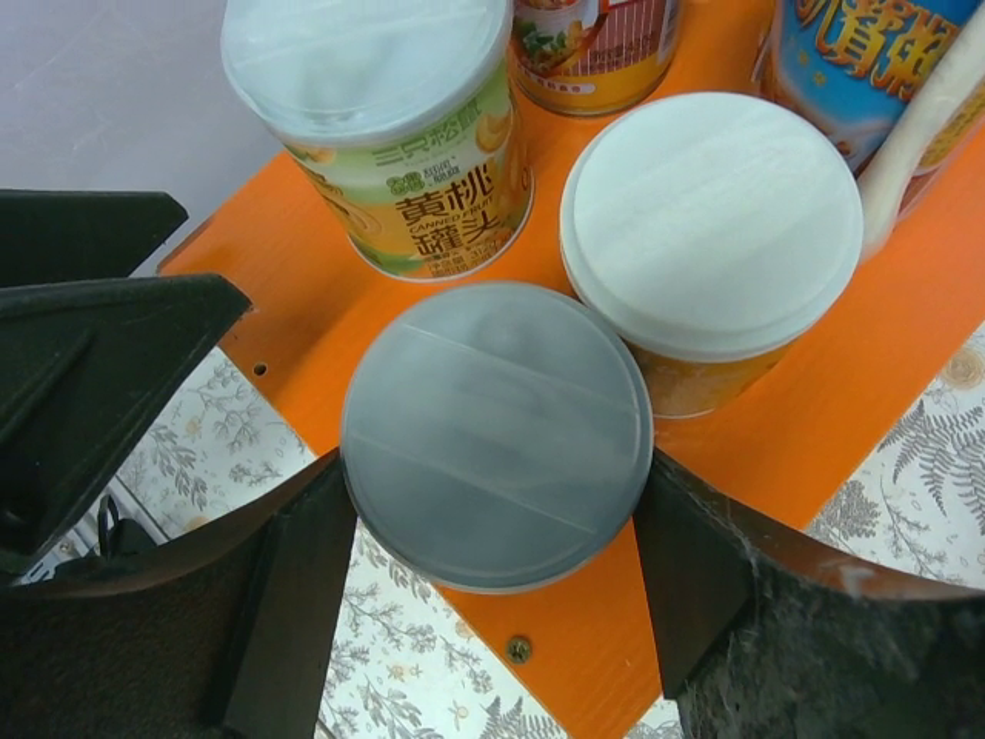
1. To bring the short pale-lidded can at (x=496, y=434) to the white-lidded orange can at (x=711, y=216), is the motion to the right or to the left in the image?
right
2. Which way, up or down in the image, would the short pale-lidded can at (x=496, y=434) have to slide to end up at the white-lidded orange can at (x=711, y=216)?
up
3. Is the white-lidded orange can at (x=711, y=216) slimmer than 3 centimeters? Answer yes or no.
no
